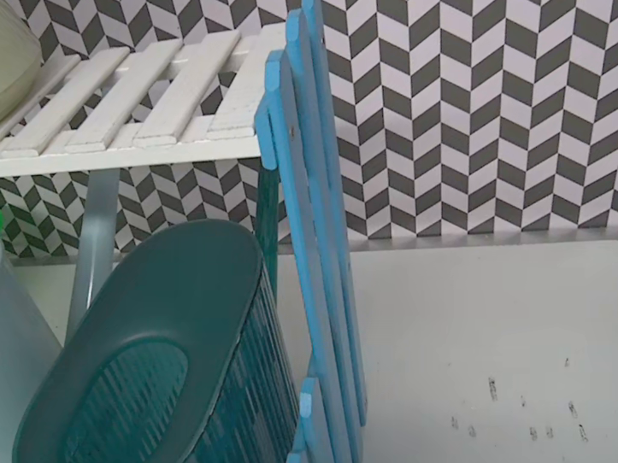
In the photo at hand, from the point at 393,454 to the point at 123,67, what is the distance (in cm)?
31.2

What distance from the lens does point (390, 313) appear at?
0.532 meters

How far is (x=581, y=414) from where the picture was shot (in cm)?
44.4

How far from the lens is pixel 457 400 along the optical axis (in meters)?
0.460

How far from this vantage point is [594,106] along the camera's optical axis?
0.532 m

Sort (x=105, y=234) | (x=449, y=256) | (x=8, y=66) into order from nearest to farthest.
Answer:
(x=8, y=66) < (x=105, y=234) < (x=449, y=256)

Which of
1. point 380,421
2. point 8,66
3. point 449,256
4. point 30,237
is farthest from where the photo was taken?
point 30,237

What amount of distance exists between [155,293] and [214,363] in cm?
5.5

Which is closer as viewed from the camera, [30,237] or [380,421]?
[380,421]

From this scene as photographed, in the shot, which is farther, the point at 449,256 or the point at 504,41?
the point at 449,256

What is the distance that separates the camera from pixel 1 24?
0.694 ft

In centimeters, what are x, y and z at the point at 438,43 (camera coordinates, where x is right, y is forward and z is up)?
(10.1, 50.8, 14.4)

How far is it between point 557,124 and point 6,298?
1.544 ft

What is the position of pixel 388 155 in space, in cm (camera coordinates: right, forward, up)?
(7.0, 57.1, 6.7)

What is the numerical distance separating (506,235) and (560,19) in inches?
7.69

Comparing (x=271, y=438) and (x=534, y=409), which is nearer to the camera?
(x=271, y=438)

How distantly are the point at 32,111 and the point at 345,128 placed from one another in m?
0.370

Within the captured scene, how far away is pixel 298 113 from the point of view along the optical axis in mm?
223

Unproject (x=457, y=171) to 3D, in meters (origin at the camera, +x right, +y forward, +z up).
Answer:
(0.132, 0.576, 0.052)

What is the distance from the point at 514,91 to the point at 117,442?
1.402 feet

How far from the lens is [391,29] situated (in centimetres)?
50.4

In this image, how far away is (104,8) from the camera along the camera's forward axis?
0.494m

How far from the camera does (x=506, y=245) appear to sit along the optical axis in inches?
24.15
